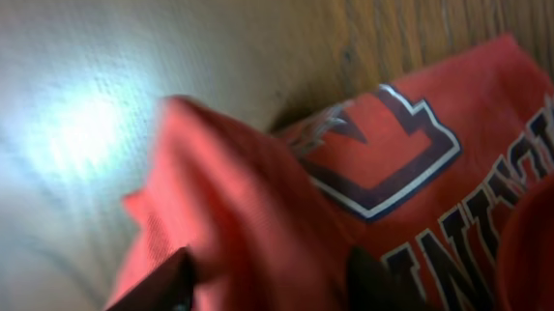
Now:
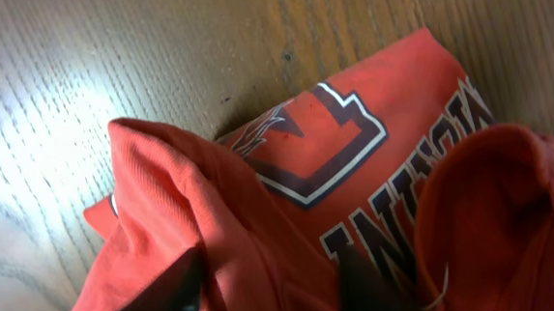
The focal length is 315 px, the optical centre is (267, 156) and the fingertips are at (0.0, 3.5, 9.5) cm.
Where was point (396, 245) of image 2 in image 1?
[467, 275]
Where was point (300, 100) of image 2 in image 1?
[362, 103]
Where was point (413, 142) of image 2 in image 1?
[490, 160]
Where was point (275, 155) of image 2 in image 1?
[334, 160]
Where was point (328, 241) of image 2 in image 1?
[390, 262]
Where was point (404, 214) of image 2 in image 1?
[478, 242]
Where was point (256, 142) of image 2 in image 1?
[314, 143]
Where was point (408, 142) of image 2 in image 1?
[485, 160]
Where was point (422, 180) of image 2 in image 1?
[501, 205]
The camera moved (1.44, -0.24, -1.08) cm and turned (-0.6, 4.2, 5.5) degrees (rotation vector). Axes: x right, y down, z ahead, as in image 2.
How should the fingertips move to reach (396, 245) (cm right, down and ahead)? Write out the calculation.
In image 1: (467, 275)
Lens distortion: small
Without the rotation = (467, 275) rotated by (0.6, -4.2, -5.5) degrees = (445, 249)
Shift in x = 445 - 396 = 49 px
Pixels from centre = 445 - 267 = 178 px
Depth = (focal length * move right - pixels from centre * move ahead) / shift = (315 * 1.44 - 178 * (-1.08)) / 49 = (453.6 - (-192.24)) / 49 = 645.84 / 49 = 13.2 cm
Right of the camera = (x - centre x) * depth / focal length = (396 - 267) * 13.2 / 315 = 5.4 cm
Down from the camera = (y - centre y) * depth / focal length = (245 - 156) * 13.2 / 315 = 3.7 cm
Offset = (right, down, depth) - fingertips = (5.4, 3.7, 13.2) - (0.0, 3.5, 9.5) = (5.4, 0.2, 3.7) cm
Between the fingers? no
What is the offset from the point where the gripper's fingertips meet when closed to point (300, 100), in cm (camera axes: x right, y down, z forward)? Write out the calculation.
In image 1: (362, 103)
Lens distortion: small
Without the rotation = (362, 103) rotated by (0.6, -4.2, -5.5) degrees = (332, 93)
Shift in x = 332 - 300 = 32 px
Pixels from centre = 332 - 267 = 65 px
Depth = (focal length * move right - pixels from centre * move ahead) / shift = (315 * 1.44 - 65 * (-1.08)) / 32 = (453.6 - (-70.2)) / 32 = 523.8 / 32 = 16.4 cm
Right of the camera = (x - centre x) * depth / focal length = (300 - 267) * 16.4 / 315 = 1.7 cm
Down from the camera = (y - centre y) * depth / focal length = (100 - 156) * 16.4 / 315 = -2.9 cm
Offset = (right, down, depth) - fingertips = (1.7, -2.9, 16.4) - (0.0, 3.5, 9.5) = (1.7, -6.4, 6.9) cm
Between the fingers? no
